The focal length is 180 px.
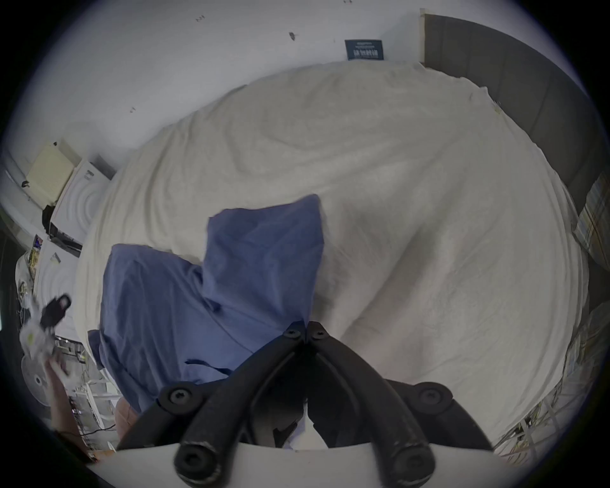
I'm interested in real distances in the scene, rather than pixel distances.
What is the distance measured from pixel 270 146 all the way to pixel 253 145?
0.044 metres

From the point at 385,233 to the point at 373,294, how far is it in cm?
6.4

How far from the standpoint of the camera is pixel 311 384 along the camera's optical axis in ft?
0.265

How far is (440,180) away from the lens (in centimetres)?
17.8

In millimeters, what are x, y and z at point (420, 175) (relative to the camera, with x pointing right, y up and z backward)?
(146, 87, -188)

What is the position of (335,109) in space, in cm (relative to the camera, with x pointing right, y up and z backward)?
(6.0, 26.5, -28.6)

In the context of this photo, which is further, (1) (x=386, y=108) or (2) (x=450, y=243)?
(1) (x=386, y=108)

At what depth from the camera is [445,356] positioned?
0.388 ft

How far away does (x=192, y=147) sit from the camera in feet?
1.234

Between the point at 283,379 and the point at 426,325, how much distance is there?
14.4cm

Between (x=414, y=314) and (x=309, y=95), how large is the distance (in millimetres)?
484

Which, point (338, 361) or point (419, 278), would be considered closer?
point (338, 361)

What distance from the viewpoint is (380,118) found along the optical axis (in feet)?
0.808

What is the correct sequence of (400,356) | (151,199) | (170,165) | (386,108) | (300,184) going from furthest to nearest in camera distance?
1. (170,165)
2. (151,199)
3. (386,108)
4. (300,184)
5. (400,356)

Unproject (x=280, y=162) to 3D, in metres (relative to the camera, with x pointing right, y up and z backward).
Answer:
(-0.037, 0.125, -0.255)

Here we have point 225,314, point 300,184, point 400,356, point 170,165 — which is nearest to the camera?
point 400,356

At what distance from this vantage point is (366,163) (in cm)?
21.6

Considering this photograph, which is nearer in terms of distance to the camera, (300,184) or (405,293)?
(405,293)

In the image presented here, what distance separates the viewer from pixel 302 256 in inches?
6.56

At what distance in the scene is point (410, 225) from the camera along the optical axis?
0.173 metres

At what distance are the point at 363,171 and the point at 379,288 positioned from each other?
0.480 feet

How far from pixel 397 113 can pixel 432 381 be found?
395mm

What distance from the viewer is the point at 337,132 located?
25.4cm
